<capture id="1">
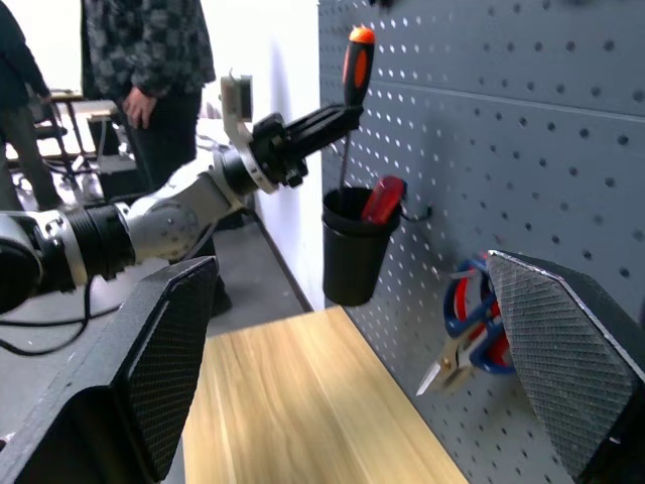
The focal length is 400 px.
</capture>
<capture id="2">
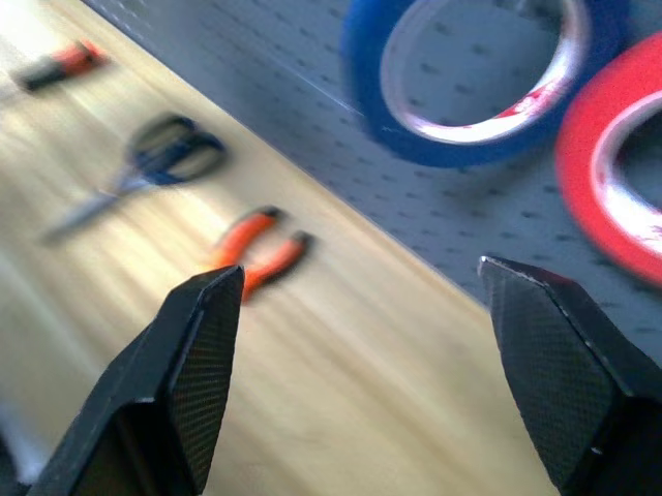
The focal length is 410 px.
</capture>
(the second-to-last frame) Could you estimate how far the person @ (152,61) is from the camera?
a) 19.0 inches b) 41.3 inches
b)
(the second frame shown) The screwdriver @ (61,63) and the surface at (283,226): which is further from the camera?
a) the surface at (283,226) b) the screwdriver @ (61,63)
b)
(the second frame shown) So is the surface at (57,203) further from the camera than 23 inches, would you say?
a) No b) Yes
a)
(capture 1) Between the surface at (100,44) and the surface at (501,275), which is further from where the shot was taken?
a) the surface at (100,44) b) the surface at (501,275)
a)
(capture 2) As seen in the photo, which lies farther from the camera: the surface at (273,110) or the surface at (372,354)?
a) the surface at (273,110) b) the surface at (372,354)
a)
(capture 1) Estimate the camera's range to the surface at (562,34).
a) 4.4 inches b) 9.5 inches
b)
